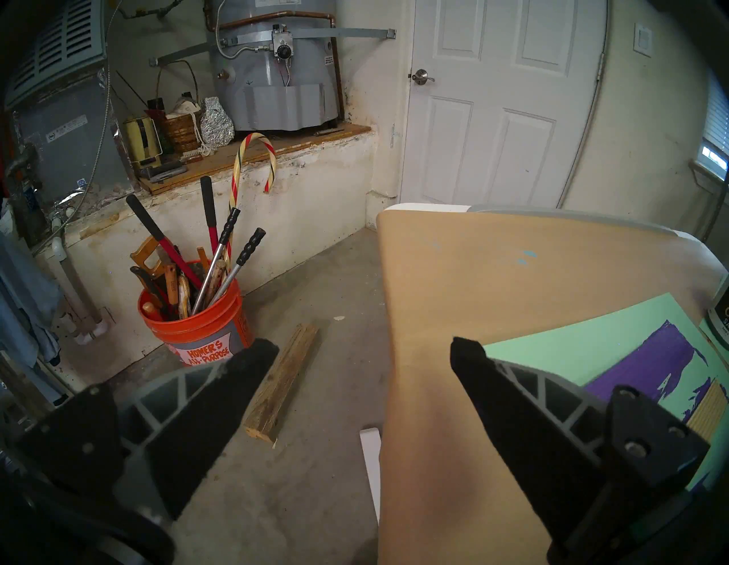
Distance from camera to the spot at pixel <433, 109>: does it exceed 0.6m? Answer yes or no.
Yes.
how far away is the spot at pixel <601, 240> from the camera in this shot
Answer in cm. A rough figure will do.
32cm.
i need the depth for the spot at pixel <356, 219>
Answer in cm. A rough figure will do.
171cm.
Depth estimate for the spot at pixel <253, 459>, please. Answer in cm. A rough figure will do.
79cm.
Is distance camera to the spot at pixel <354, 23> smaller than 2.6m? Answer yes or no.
Yes.
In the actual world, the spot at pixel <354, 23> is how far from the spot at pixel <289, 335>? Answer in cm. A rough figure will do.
155cm.
